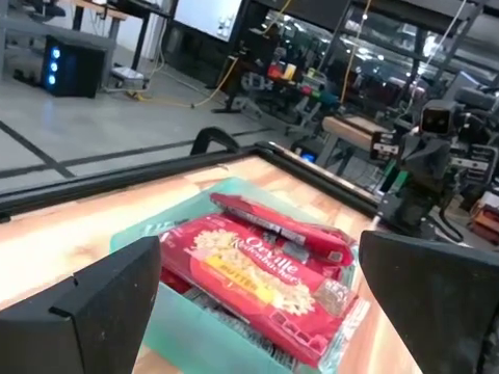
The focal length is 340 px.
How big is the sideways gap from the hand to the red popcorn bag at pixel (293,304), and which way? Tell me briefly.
Estimate: 3.8 centimeters to the right.
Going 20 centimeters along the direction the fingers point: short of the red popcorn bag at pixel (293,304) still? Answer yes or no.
No.
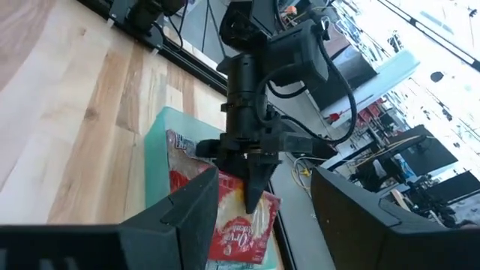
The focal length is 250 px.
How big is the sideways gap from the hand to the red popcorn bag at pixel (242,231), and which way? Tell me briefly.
Estimate: 1.3 centimeters to the left.
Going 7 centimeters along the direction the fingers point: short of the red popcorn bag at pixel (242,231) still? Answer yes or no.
Yes.
